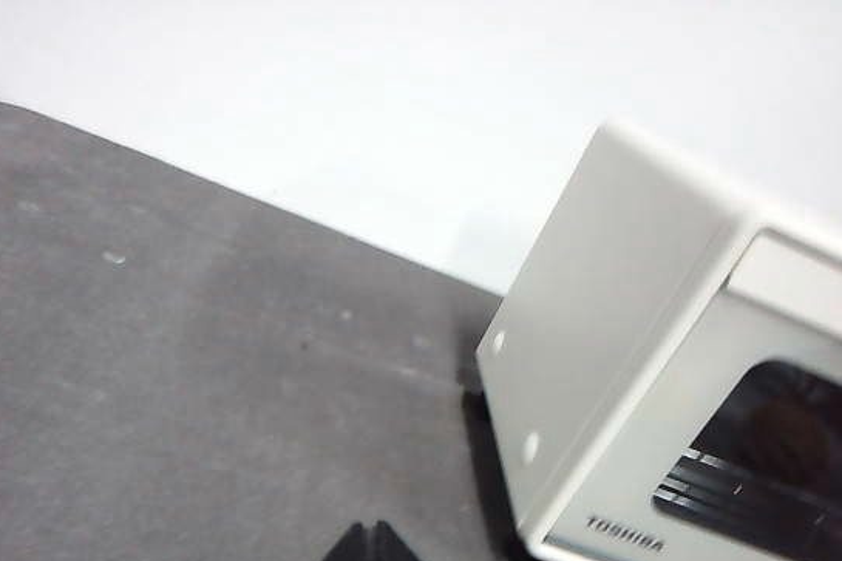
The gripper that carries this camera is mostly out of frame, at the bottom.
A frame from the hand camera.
which way to nudge the arm for the oven at (669, 388), left or right
right

how far in front of the tool tip is the oven at (669, 388), along the approach
Give it in cm. Leave out the unit.
17.0

